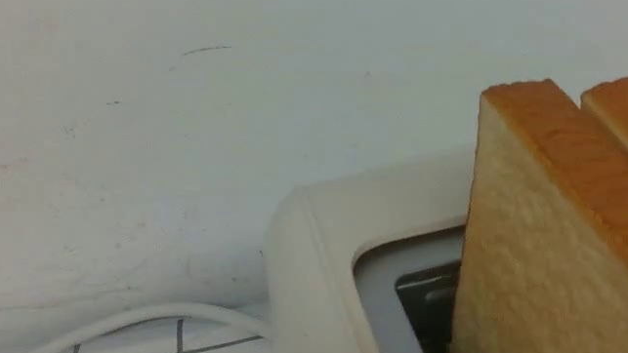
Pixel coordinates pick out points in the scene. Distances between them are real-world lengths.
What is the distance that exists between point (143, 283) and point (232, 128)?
97 mm

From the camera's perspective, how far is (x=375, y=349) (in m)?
0.198

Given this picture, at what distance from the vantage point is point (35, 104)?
0.397 metres

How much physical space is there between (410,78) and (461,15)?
0.039m

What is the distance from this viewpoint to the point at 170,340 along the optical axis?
17.85 inches

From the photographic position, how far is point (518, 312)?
17.1cm

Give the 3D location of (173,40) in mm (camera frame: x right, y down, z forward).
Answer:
(-60, -59, 389)

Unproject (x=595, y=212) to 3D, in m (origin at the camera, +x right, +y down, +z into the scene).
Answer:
(0.046, 0.006, 0.141)

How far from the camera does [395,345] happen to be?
0.658ft

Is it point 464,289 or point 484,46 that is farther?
point 484,46

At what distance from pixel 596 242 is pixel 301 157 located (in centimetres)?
29.7

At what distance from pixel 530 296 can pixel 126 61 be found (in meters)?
0.268

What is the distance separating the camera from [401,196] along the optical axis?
0.249 metres

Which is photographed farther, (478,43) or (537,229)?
(478,43)

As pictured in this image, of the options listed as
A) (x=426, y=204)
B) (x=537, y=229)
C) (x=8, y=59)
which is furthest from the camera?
(x=8, y=59)

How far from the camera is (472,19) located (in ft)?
1.324

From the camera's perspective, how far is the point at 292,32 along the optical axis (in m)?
0.395

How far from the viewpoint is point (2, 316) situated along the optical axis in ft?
1.484

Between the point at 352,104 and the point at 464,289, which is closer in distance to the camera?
the point at 464,289

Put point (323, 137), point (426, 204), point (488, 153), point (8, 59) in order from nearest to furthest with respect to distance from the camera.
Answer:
point (488, 153)
point (426, 204)
point (8, 59)
point (323, 137)

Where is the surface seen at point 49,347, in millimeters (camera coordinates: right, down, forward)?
(-125, 82, 449)

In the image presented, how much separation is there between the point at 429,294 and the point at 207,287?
0.259 metres

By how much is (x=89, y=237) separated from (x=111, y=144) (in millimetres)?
52
